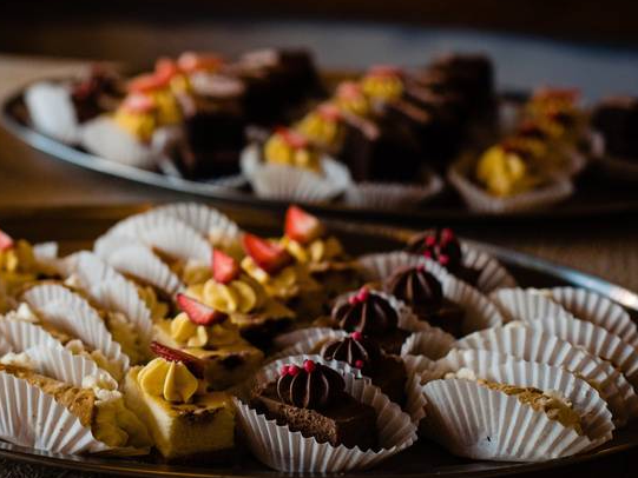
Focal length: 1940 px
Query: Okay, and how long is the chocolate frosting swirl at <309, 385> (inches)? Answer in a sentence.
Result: The true length of the chocolate frosting swirl at <309, 385>, not its pixel size, is 1.0 inches.
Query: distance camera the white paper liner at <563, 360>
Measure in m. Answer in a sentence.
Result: The range from the camera to the white paper liner at <563, 360> is 0.765 meters.
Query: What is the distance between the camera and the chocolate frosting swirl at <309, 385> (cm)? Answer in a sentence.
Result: Measured from the camera, the chocolate frosting swirl at <309, 385> is 71.8 centimeters away.
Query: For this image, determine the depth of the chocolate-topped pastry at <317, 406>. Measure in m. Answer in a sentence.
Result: Along the camera's viewing axis, the chocolate-topped pastry at <317, 406> is 0.713 meters out.
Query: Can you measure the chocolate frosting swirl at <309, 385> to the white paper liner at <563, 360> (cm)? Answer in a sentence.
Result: The distance of the chocolate frosting swirl at <309, 385> from the white paper liner at <563, 360> is about 11.5 centimeters.
